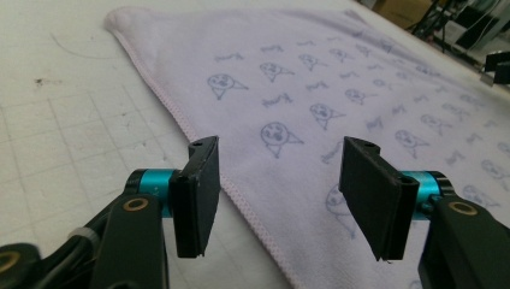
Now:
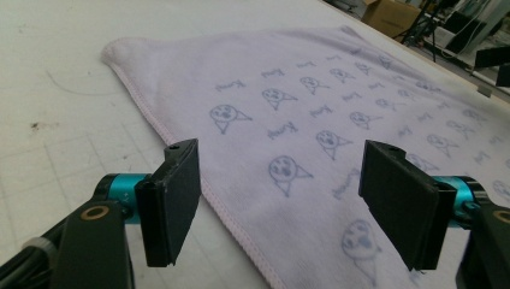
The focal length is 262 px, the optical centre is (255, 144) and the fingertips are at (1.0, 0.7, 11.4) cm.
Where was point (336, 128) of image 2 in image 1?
[330, 102]
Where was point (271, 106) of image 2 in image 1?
[268, 78]
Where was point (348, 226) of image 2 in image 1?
[333, 187]
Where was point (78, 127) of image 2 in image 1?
[80, 85]
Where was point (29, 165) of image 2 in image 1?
[33, 115]
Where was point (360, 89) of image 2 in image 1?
[358, 69]
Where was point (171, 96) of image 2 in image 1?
[171, 63]
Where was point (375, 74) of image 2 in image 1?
[375, 56]
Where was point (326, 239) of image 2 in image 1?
[312, 197]
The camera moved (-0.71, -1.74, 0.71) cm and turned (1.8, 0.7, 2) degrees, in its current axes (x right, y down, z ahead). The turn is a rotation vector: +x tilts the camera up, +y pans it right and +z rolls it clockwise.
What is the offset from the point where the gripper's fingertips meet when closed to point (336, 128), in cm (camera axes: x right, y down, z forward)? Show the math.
Match in image 1: (330, 102)
Lens distortion: small
With the camera's turn undone = (330, 102) rotated by (-1.8, -0.7, -2) degrees = (325, 108)
Disparity in y = 108 - 128 = -20 px
Pixels from centre = 108 - 144 = -36 px
Depth = (focal length * move down - pixels from centre * move ahead) / disparity = (262 * (-1.74) - (-36) * 0.71) / (-20) = (-455.88 - (-25.56)) / (-20) = -430.32 / (-20) = 21.5 cm
Right of the camera = (x - centre x) * depth / focal length = (336 - 255) * 21.5 / 262 = 6.6 cm
Down from the camera = (y - centre y) * depth / focal length = (128 - 144) * 21.5 / 262 = -1.3 cm
From the fingertips = (right, down, depth) - fingertips = (6.6, -1.3, 21.5) - (1.0, 0.7, 11.4) = (5.6, -2.0, 10.1) cm
Would closing now pinch that exact spot? no
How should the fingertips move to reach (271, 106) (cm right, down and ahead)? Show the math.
Match in image 1: (268, 78)
Lens distortion: small
With the camera's turn undone = (268, 78) rotated by (-1.8, -0.7, -2) degrees = (263, 86)
Disparity in y = 86 - 106 = -20 px
Pixels from centre = 86 - 144 = -58 px
Depth = (focal length * move down - pixels from centre * move ahead) / disparity = (262 * (-1.74) - (-58) * 0.71) / (-20) = (-455.88 - (-41.18)) / (-20) = -414.7 / (-20) = 20.7 cm
Right of the camera = (x - centre x) * depth / focal length = (271 - 255) * 20.7 / 262 = 1.3 cm
Down from the camera = (y - centre y) * depth / focal length = (106 - 144) * 20.7 / 262 = -3.0 cm
From the fingertips = (right, down, depth) - fingertips = (1.3, -3.0, 20.7) - (1.0, 0.7, 11.4) = (0.3, -3.7, 9.3) cm
Would closing now pinch that exact spot? no
